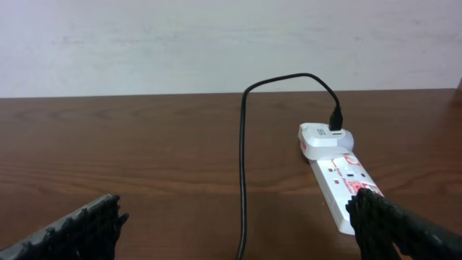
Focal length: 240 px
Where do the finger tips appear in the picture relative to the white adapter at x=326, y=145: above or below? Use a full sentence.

In the picture, the finger tips are below the white adapter at x=326, y=145.

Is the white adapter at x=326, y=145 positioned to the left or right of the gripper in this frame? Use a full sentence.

Measured against the claw, the white adapter at x=326, y=145 lies right.

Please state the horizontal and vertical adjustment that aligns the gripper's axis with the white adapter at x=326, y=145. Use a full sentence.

The in-plane displacement from the gripper axis to the white adapter at x=326, y=145 amounts to 135mm right and 85mm down.

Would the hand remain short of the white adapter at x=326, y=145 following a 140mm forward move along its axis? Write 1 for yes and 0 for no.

1

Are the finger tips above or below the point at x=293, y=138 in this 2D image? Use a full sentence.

In the 2D image, the finger tips are below the point at x=293, y=138.

